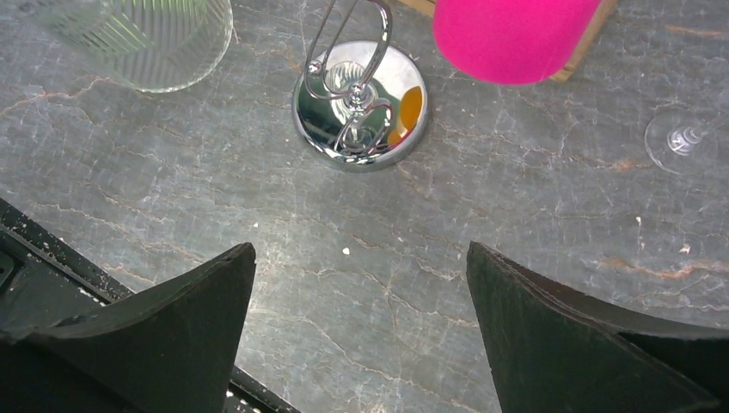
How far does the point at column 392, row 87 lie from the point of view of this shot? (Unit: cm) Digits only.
38.3
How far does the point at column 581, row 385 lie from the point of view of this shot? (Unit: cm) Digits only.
7.2
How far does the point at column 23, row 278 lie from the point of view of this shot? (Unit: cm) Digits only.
38.8
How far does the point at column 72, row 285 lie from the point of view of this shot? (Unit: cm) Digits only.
38.4
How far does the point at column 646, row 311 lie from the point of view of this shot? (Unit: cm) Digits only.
34.2
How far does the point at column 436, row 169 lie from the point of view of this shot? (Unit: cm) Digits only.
38.3
